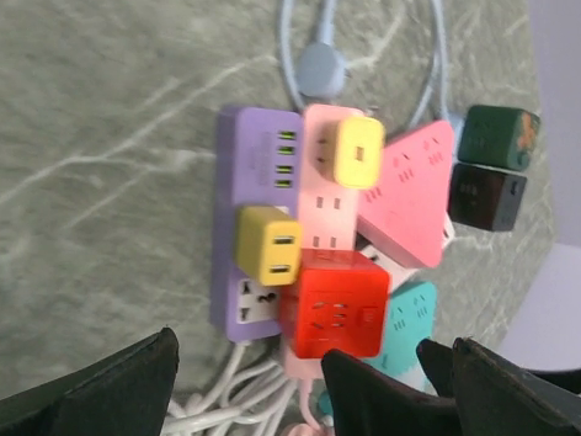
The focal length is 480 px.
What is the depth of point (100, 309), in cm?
29.2
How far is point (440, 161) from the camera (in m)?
0.436
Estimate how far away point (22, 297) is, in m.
0.257
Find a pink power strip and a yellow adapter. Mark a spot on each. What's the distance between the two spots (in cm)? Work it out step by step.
Pink power strip: pixel (403, 211), depth ~ 41.0 cm
Yellow adapter: pixel (268, 234), depth ~ 27.5 cm
Gap across the image ~ 10.2 cm
Depth gap = 41.0 - 27.5 = 13.5 cm
Total distance = sqrt(gap across the image**2 + depth gap**2) = sqrt(10.2**2 + 13.5**2) = 16.9 cm
